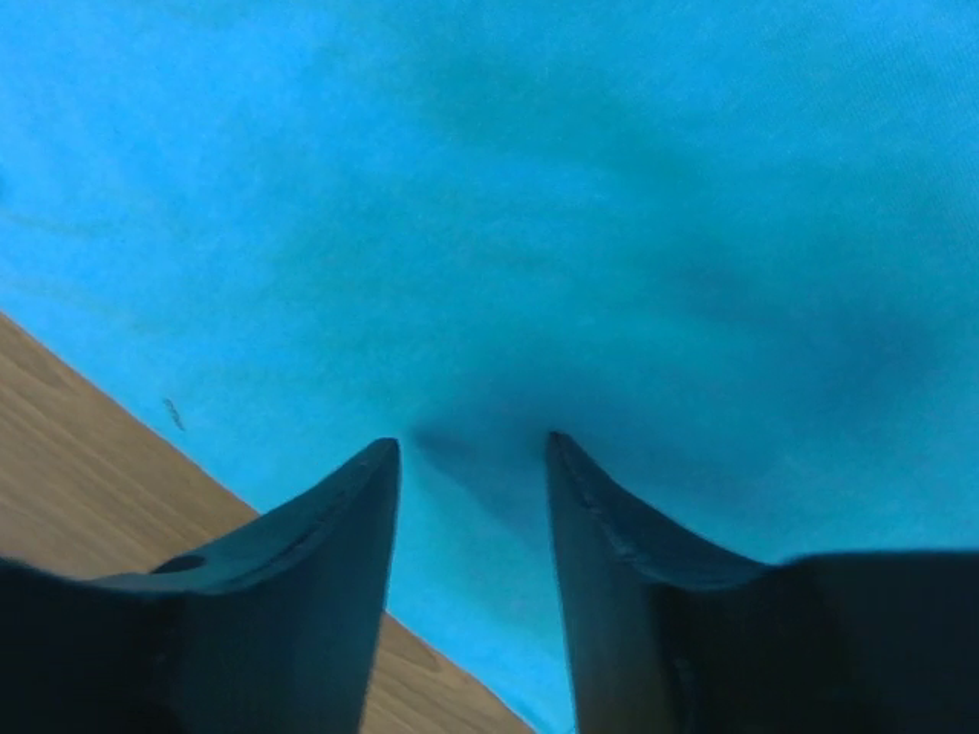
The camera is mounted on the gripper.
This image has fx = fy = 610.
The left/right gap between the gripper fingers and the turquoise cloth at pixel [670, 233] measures 41 mm right.
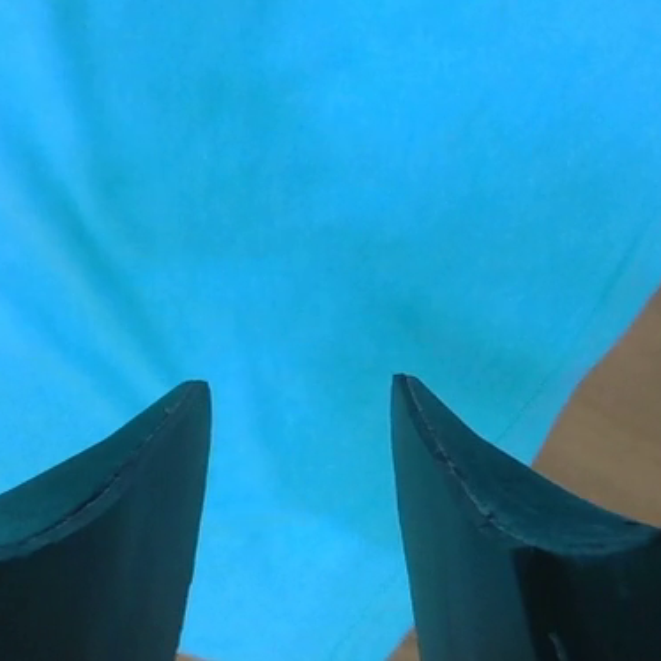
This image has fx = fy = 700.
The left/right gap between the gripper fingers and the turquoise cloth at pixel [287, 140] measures 5 mm left.
